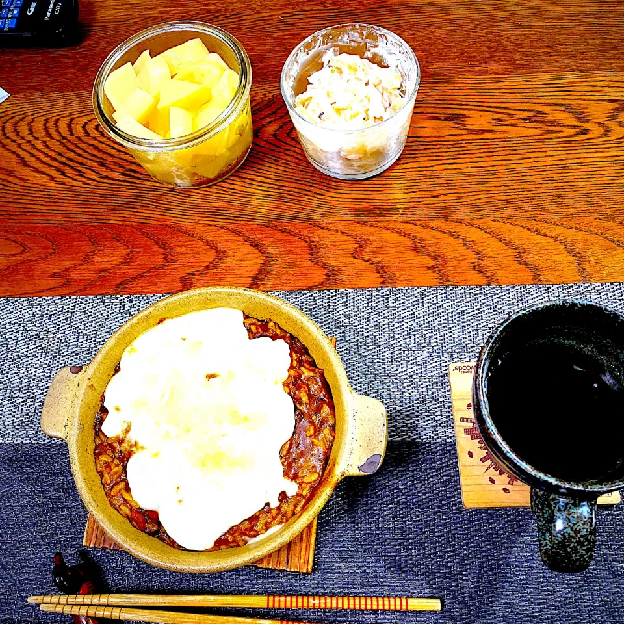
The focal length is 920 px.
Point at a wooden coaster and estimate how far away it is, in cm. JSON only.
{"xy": [273, 560], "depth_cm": 49.2}
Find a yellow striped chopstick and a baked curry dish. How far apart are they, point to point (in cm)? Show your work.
Yellow striped chopstick: at (249, 600), depth ≈ 49.0 cm
Baked curry dish: at (213, 429), depth ≈ 47.9 cm
Gap across the image ≈ 9.4 cm
Depth gap = 49.0 − 47.9 = 1.1 cm
Total distance = √(gap across the image² + depth gap²) = √(9.4² + 1.1²) = 9.5 cm
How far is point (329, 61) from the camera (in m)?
0.552
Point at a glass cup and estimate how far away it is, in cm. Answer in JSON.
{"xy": [201, 143], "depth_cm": 52.7}
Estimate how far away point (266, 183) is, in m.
0.573
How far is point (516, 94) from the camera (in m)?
0.573
